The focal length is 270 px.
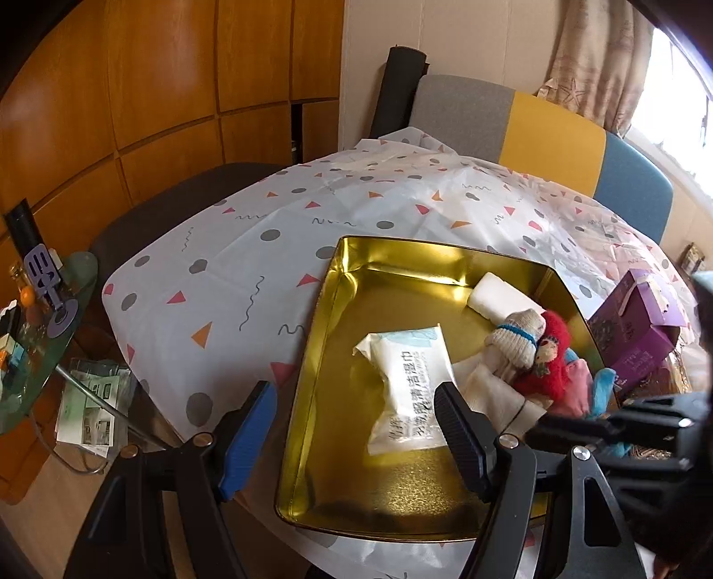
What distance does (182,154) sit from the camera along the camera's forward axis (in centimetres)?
64.7

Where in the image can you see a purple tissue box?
(637, 324)

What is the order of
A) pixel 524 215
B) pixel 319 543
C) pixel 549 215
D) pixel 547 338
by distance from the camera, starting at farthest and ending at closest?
pixel 549 215 → pixel 524 215 → pixel 547 338 → pixel 319 543

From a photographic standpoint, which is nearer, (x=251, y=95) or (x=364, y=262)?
(x=364, y=262)

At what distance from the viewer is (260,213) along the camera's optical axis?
1.478 feet

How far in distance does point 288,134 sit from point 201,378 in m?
1.172

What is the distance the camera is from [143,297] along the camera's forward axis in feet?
0.964

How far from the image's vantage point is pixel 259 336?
261 millimetres

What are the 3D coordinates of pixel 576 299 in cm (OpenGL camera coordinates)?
(35.4, 1.7, -32.9)

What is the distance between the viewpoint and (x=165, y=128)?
0.542 meters

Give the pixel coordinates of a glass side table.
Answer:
(40, 338)

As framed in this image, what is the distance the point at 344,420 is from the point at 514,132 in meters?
1.036

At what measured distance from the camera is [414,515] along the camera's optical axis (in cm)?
15.1

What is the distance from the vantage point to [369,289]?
31.2 cm

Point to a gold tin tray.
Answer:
(329, 321)

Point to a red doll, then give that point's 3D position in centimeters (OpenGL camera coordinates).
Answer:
(553,356), at (16.6, -3.8, -18.3)

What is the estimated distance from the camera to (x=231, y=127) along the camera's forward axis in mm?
756

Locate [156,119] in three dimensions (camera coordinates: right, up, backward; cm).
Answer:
(-58.7, 56.8, -49.7)

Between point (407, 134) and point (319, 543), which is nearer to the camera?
point (319, 543)

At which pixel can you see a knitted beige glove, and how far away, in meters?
(517, 343), 0.202 meters

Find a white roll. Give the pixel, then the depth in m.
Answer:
[498, 295], 0.273 m

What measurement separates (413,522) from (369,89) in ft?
5.167

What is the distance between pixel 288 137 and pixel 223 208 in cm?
79.2
